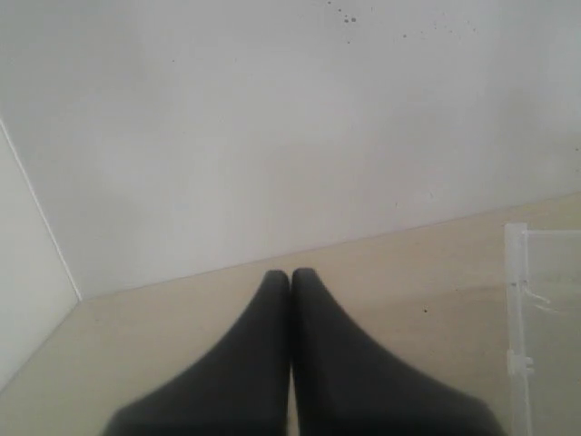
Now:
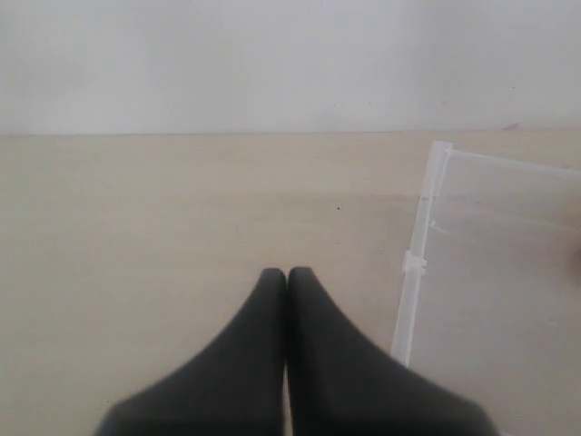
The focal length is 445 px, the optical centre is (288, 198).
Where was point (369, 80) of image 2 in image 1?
[424, 175]
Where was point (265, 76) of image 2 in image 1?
[324, 192]
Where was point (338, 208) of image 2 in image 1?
[423, 310]
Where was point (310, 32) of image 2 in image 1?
[357, 146]
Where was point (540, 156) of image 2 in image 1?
out of view
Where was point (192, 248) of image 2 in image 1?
hidden
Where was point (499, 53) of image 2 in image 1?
[550, 123]
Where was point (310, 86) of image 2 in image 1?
[369, 192]
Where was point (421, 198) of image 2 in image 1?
[509, 285]
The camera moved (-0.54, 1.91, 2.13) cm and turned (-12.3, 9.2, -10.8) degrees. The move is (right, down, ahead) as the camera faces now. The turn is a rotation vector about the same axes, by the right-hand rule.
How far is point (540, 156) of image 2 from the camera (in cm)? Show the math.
Match in image 1: out of view, so can't triangulate
Estimated depth ≈ 56.8 cm
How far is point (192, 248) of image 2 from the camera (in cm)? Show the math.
Match in image 1: hidden, so can't triangulate
Estimated depth ≈ 42.9 cm
